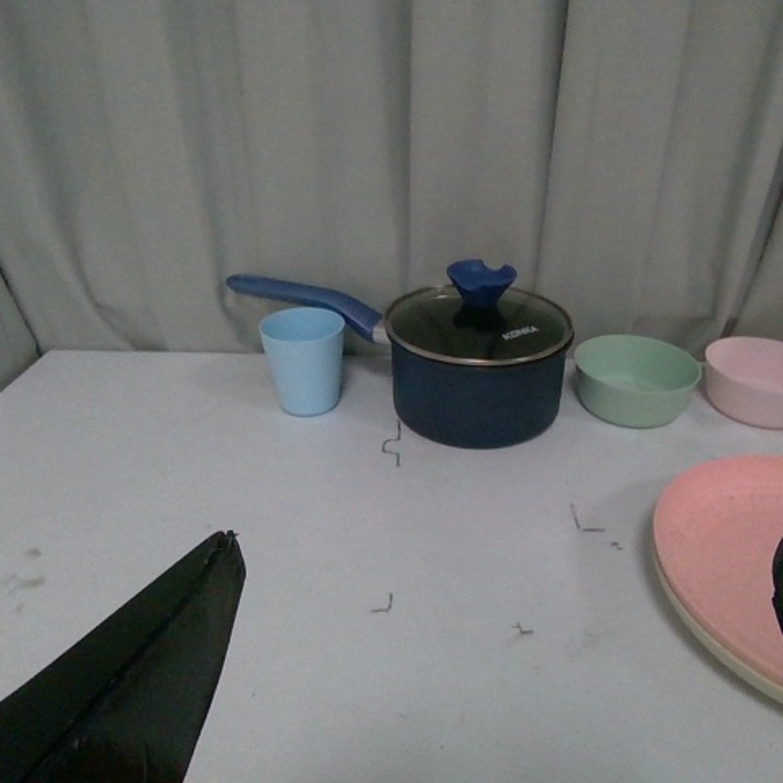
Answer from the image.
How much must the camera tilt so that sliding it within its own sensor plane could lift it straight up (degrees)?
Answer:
30
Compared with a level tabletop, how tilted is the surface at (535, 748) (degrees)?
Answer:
0
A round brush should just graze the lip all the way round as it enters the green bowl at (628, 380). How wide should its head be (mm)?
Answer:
109
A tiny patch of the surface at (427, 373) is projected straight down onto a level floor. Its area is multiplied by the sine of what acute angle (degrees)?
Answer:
7
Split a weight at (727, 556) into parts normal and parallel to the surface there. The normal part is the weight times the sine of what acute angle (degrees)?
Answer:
88
